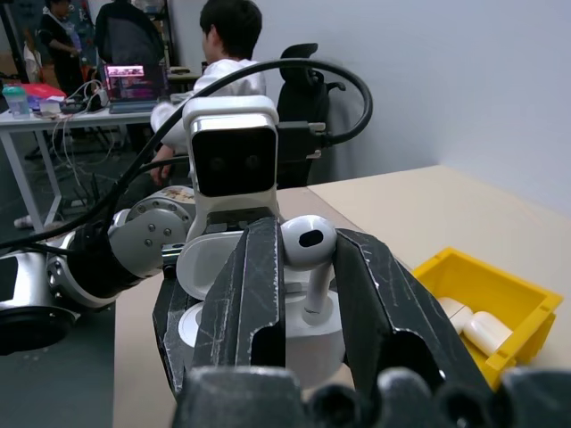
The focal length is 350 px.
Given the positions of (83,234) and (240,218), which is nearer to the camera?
(240,218)

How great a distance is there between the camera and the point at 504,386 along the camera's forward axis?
0.150 ft

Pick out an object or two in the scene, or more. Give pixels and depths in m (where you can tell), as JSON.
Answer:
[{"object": "open case", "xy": [294, 333], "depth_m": 0.109}, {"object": "earbuds", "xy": [307, 244], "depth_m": 0.093}, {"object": "desk", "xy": [393, 201]}]

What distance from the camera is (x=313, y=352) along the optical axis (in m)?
0.113

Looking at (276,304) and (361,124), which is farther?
(361,124)

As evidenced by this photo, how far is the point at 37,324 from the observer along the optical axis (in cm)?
25.7

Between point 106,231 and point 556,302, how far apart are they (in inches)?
15.96

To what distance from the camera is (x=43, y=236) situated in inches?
10.53

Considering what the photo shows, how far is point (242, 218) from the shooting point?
0.609ft

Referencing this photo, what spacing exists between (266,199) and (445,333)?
132mm

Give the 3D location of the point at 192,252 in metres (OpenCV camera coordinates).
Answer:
(-0.038, 0.017, 0.152)

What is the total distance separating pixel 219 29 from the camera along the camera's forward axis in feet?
3.728

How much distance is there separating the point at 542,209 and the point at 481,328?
0.446 metres

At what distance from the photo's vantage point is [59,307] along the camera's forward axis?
0.269 m

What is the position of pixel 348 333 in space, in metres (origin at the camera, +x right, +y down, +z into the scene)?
(0.015, 0.027, 0.079)

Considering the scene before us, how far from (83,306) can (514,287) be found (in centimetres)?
40.4

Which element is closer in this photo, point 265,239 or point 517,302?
point 265,239

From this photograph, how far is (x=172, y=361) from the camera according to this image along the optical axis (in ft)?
0.403
